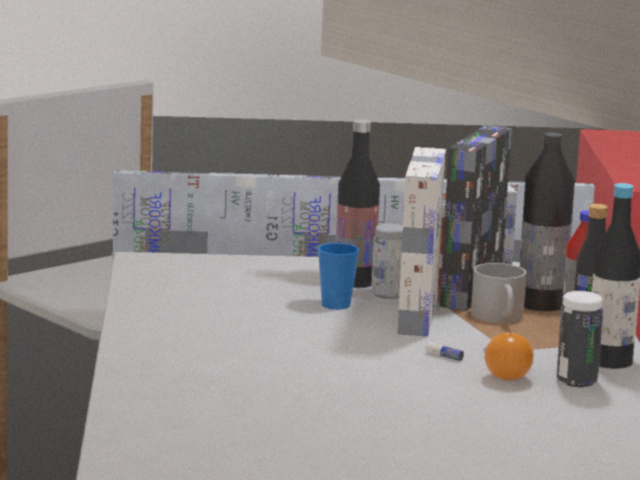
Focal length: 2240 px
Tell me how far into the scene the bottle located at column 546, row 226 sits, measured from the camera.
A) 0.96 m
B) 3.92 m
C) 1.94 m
B
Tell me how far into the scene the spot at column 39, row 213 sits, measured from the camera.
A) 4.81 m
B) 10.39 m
A
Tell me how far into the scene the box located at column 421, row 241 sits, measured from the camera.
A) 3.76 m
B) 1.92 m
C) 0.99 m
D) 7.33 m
A
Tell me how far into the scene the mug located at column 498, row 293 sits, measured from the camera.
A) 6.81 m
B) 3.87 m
B
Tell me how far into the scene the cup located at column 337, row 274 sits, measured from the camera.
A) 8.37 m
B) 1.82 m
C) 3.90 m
C
